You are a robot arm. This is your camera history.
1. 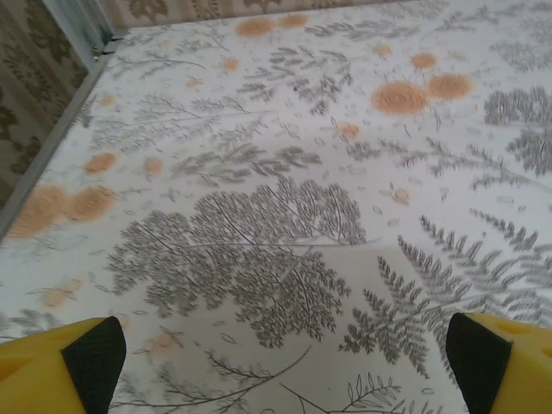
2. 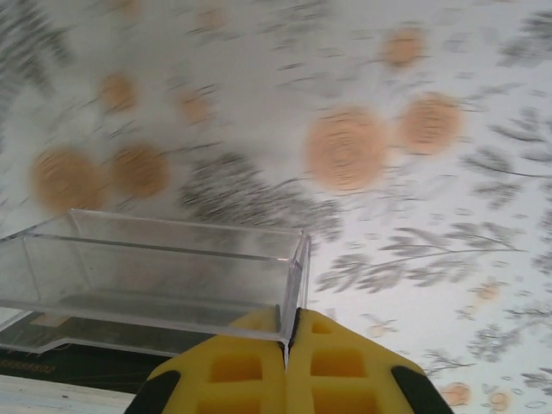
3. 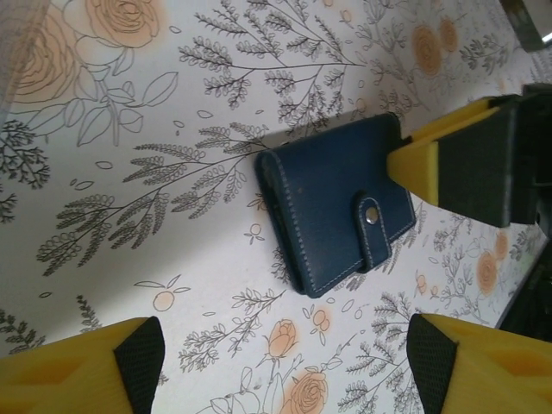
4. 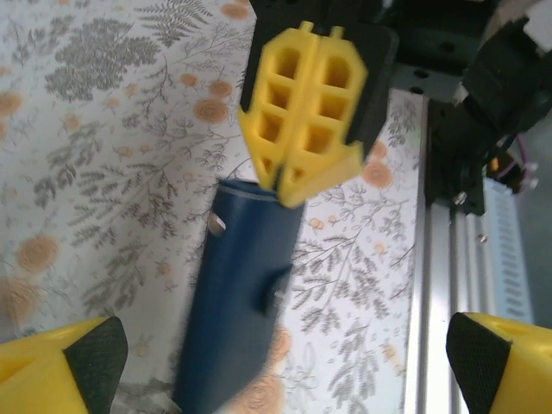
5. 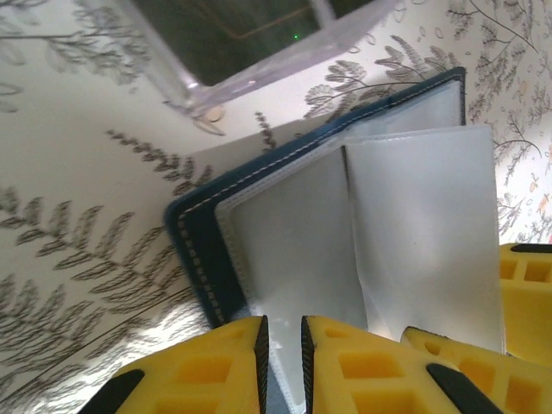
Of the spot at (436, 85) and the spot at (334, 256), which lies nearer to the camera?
The spot at (334, 256)

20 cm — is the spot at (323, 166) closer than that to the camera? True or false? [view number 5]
True

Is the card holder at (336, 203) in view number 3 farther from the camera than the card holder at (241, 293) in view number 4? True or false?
True

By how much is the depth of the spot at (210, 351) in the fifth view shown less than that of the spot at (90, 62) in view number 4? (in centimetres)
31.3 cm

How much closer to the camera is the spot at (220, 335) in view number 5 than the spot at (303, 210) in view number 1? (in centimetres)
13.4 cm

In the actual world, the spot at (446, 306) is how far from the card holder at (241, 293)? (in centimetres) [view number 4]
Approx. 26.1 cm

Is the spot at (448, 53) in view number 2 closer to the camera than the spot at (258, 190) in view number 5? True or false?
False

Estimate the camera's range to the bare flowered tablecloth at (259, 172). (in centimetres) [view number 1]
Approx. 23.3 cm

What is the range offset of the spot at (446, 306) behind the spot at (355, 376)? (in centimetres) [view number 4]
Approx. 4.9 cm

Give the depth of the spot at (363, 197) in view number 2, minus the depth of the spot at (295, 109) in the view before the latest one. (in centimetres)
5.0 cm

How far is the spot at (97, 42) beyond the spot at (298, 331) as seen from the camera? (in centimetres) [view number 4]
Approx. 12.7 cm

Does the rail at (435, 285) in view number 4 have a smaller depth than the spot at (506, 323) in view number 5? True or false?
False

